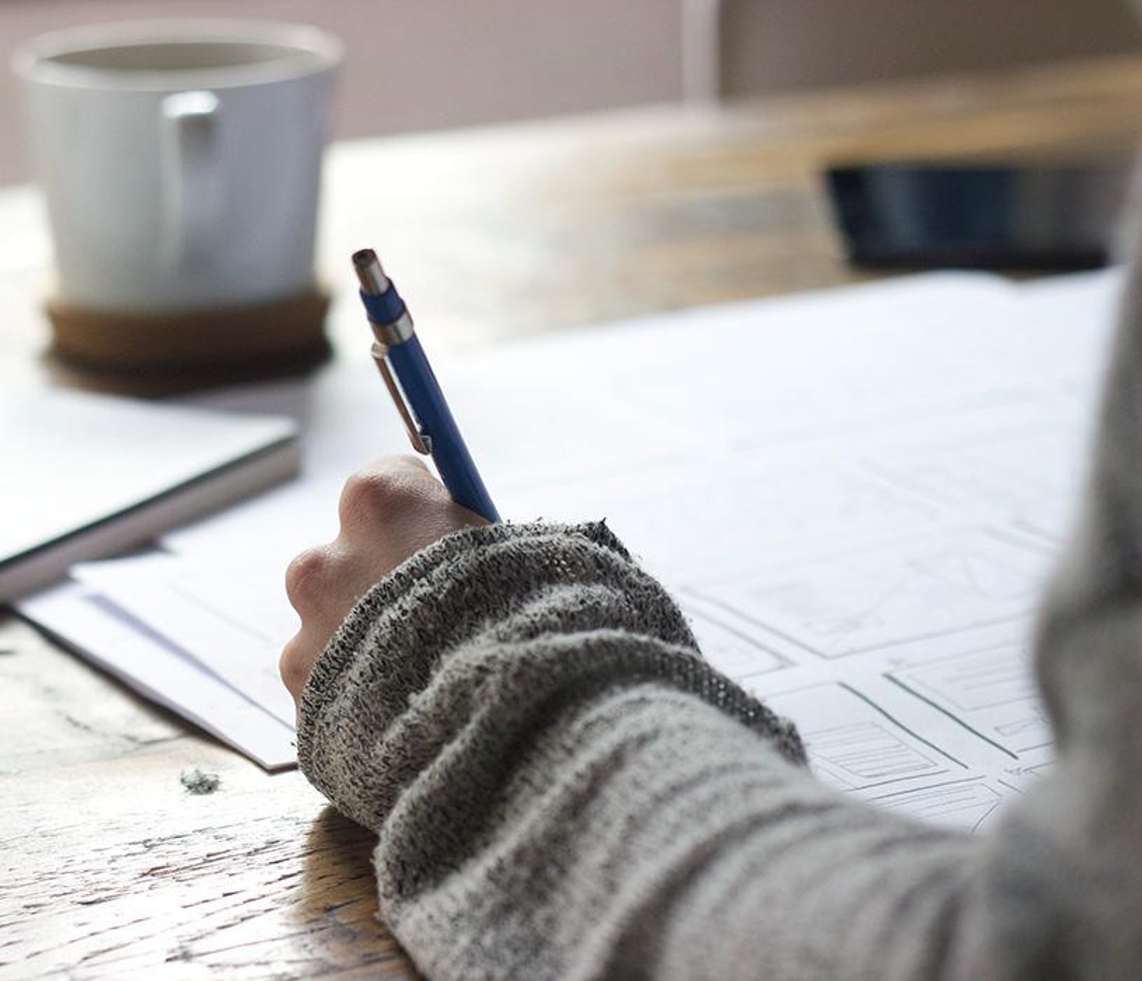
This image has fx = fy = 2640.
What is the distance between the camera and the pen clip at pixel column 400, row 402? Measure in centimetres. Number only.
59.4
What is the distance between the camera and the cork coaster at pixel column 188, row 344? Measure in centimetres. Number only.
82.2
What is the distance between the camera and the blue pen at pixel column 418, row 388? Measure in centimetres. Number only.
58.9
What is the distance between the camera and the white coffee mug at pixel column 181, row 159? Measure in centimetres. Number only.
79.5
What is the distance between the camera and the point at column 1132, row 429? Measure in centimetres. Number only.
44.8
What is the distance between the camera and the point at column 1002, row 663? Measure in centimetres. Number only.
61.6
